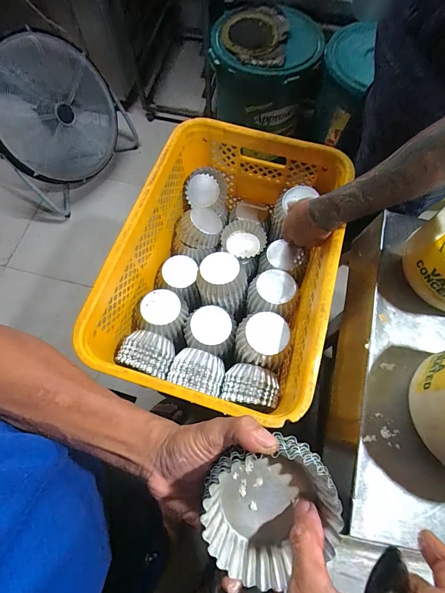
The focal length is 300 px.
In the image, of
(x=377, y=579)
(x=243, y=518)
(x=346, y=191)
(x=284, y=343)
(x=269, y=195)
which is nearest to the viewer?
(x=377, y=579)

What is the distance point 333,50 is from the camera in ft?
4.462

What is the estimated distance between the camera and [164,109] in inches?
70.99

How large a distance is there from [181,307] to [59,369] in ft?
1.035

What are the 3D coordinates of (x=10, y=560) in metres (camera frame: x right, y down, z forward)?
(-0.147, 0.183, 0.211)

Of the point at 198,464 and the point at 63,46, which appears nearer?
the point at 198,464

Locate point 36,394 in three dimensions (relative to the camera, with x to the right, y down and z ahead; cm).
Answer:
(-17.1, 9.0, 28.0)

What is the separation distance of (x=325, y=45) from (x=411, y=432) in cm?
157.6

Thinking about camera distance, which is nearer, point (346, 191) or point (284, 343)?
point (346, 191)

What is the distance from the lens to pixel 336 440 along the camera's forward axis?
0.574 m

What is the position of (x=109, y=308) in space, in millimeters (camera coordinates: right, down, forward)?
(-188, 19, 507)

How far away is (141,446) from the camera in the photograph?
27.3cm

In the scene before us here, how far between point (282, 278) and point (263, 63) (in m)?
1.166

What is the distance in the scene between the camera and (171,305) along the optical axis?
0.587 metres

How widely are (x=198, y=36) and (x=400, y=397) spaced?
2.744 meters

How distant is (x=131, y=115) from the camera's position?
1.822m

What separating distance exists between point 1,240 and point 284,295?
1.641 meters

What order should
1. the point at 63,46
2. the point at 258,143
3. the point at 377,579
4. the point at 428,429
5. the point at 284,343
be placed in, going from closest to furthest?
the point at 377,579 < the point at 428,429 < the point at 284,343 < the point at 258,143 < the point at 63,46

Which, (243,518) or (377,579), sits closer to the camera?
(377,579)

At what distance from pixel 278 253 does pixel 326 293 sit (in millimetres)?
214

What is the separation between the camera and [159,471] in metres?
0.264

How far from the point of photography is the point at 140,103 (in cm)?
179.8

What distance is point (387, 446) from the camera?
1.357 ft
